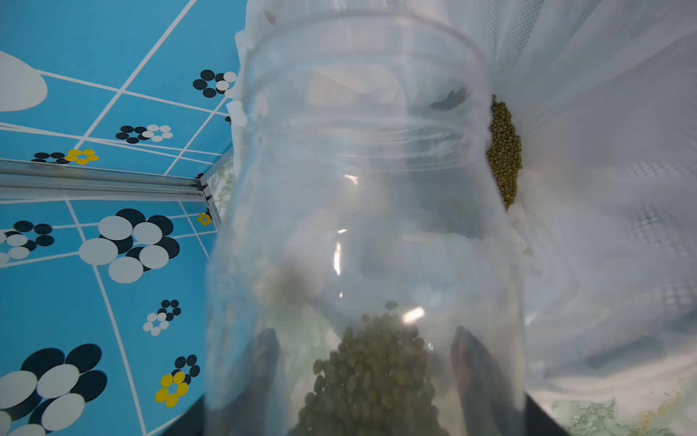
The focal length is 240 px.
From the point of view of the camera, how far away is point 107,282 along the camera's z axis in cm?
39.6

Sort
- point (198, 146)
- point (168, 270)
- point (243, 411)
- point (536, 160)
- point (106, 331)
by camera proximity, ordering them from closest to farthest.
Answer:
1. point (243, 411)
2. point (536, 160)
3. point (106, 331)
4. point (168, 270)
5. point (198, 146)

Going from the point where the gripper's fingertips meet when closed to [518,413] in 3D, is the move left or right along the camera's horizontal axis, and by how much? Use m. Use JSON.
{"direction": "right", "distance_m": 0.038}

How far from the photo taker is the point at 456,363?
95mm

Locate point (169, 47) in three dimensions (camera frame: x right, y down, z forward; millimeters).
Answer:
(-278, -213, 352)

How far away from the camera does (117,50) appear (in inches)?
12.82

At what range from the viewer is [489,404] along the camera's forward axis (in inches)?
2.84

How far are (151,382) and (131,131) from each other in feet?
1.295

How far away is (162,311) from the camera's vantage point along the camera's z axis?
0.437m

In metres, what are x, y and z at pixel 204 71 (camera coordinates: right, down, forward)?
(-0.259, -0.208, 0.404)

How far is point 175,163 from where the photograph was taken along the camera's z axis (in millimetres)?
536

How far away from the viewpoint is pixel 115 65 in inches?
13.34

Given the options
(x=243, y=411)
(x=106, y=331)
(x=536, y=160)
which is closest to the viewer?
(x=243, y=411)

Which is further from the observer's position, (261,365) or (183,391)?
(183,391)

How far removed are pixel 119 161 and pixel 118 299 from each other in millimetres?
243

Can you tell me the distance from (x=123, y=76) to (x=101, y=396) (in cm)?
42.2

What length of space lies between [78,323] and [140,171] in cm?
28.5

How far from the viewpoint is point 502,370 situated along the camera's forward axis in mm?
266

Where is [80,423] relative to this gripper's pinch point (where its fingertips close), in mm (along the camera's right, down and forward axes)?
(-357, 210, 217)

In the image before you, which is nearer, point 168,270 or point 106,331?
point 106,331

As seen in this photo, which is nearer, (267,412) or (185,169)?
(267,412)

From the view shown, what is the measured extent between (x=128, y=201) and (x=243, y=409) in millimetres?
580

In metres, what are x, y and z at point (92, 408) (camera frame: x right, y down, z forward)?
(-0.356, 0.254, 0.325)

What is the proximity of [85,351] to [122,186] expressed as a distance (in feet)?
0.884

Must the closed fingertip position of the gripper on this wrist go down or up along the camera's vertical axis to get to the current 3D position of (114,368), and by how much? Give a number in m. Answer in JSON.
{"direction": "down", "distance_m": 0.174}

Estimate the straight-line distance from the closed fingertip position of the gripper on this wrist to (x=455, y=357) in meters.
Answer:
0.038

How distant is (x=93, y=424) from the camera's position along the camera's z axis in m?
0.320
